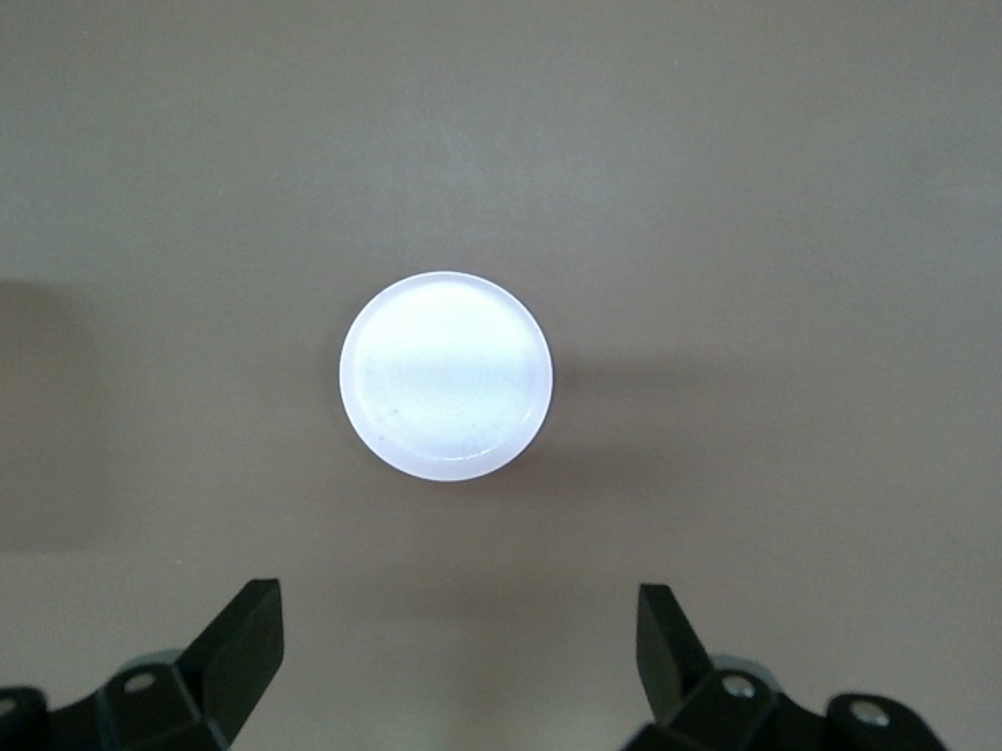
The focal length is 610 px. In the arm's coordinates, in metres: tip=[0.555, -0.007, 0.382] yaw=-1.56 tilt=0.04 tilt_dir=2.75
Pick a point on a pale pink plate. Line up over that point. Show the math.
Pale pink plate: at (446, 377)
Going straight down, the gripper lands at: (495, 379)
Error right in the image ≈ -0.043 m
Error up in the image ≈ 0.001 m
Image right, in the arm's axes = (cos(yaw), sin(yaw)) = (cos(-1.56), sin(-1.56)) = (0.011, -1.000)
Image up, in the arm's axes = (-sin(yaw), cos(yaw)) = (1.000, 0.011)
Move = error right · image right + error up · image up = -0.043 · (0.011, -1.000) + 0.001 · (1.000, 0.011) = (0.001, 0.043) m
New position = tip + move = (0.555, -0.007) + (0.001, 0.043) = (0.556, 0.036) m
Distance to move = √(0.001² + 0.043²) = 0.043 m
Lined up to begin with (within 0.02 m)? 0.043 ≥ 0.02, so no
